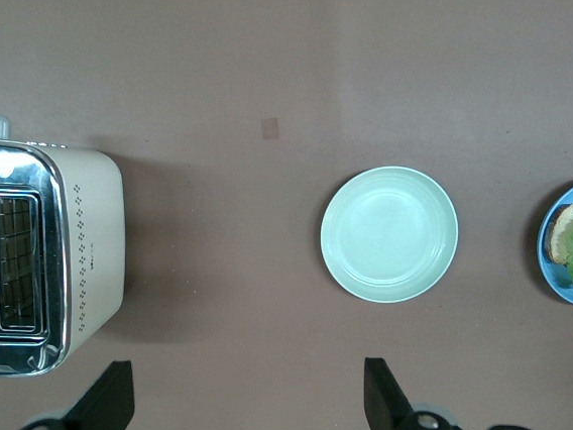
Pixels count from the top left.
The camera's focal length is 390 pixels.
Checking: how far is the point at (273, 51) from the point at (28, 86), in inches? 14 in
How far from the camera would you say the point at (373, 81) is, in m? 0.56 m
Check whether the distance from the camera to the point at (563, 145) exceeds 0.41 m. yes
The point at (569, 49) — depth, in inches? 22 in
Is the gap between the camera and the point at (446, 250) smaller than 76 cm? yes
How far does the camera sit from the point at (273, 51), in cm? 55 cm
